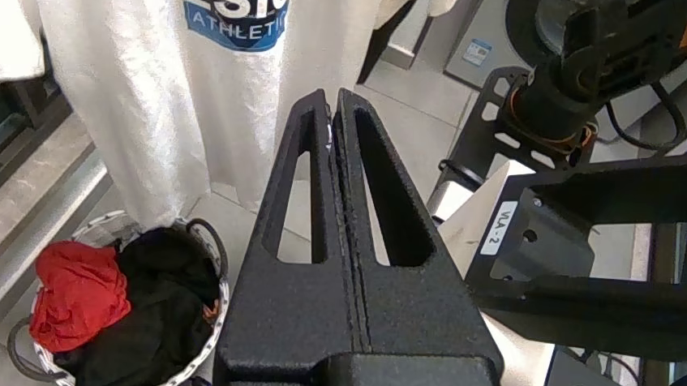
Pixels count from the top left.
- how far the black garment at pixel 143,348 from the red cloth at pixel 83,303
(A) 13.6 cm (B) 3.0 cm (C) 6.4 cm (D) 28.9 cm
- A
- Width of the red cloth at pixel 83,303 please.
(A) 17.6 cm (B) 32.3 cm
- A
- Is the laundry basket at pixel 111,230 nearer to the camera than the red cloth at pixel 83,303, or the other way round?
(A) the red cloth (B) the laundry basket
- A
- Please tell me the depth of the black garment at pixel 143,348 as seen from the camera.
(A) 46.2 cm (B) 22.2 cm (C) 96.2 cm
- C
